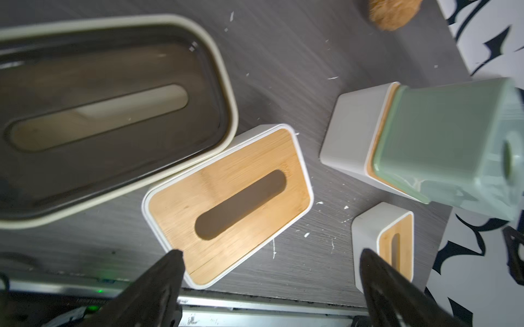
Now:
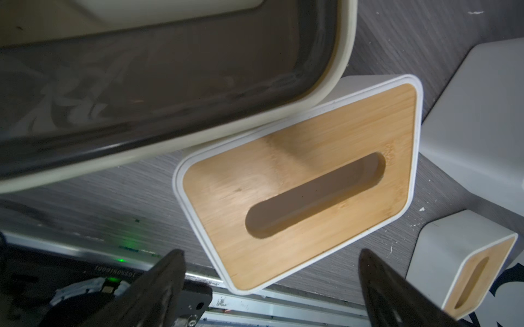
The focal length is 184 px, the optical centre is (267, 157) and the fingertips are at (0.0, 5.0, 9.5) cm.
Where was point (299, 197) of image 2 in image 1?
[231, 206]
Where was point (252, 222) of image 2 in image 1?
[199, 229]
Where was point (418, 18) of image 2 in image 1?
[296, 86]
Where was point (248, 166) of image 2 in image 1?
[191, 190]
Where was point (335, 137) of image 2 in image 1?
[245, 165]
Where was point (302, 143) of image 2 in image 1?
[224, 171]
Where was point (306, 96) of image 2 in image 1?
[217, 146]
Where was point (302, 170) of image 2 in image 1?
[228, 188]
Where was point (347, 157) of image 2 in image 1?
[257, 175]
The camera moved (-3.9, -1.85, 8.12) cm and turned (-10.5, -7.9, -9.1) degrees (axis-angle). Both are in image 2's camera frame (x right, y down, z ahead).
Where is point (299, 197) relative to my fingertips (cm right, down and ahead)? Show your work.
Same point in image 1: (231, 206)
Lens distortion: small
With the camera's turn undone = (231, 206) rotated by (10.5, 7.9, 9.1) degrees = (253, 167)
Disparity in x = 253 - 299 = -46 px
Pixels from centre = 253 - 267 = -14 px
Depth = (focal length * move right - pixels from centre * move ahead) / disparity = (184 * (-3.9) - (-14) * 8.12) / (-46) = (-717.6 - (-113.68)) / (-46) = -603.92 / (-46) = 13.1 cm
Right of the camera = (x - centre x) * depth / focal length = (299 - 267) * 13.1 / 184 = 2.3 cm
Down from the camera = (y - centre y) * depth / focal length = (197 - 157) * 13.1 / 184 = 2.8 cm
From the fingertips = (right, down, depth) - fingertips = (2.3, 2.8, 13.1) - (0.0, 5.0, 9.5) = (2.3, -2.2, 3.6) cm
Between the fingers? no
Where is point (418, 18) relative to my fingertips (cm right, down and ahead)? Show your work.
Same point in image 1: (296, 86)
Lens distortion: small
With the camera's turn undone = (296, 86) rotated by (10.5, 7.9, 9.1) degrees = (342, 49)
Disparity in x = 342 - 418 = -76 px
Pixels from centre = 342 - 267 = 75 px
Depth = (focal length * move right - pixels from centre * move ahead) / disparity = (184 * (-3.9) - 75 * 8.12) / (-76) = (-717.6 - 609) / (-76) = -1326.6 / (-76) = 17.5 cm
Right of the camera: about 14.4 cm
Down from the camera: about -12.5 cm
From the fingertips = (right, down, depth) - fingertips = (14.4, -12.5, 17.5) - (0.0, 5.0, 9.5) = (14.4, -17.5, 8.0) cm
Between the fingers? no
